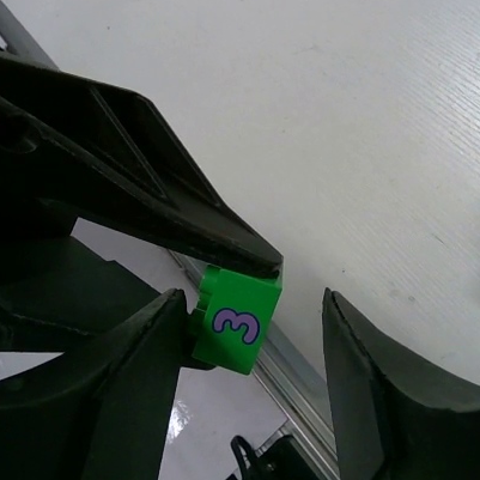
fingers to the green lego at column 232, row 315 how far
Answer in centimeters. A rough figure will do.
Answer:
1
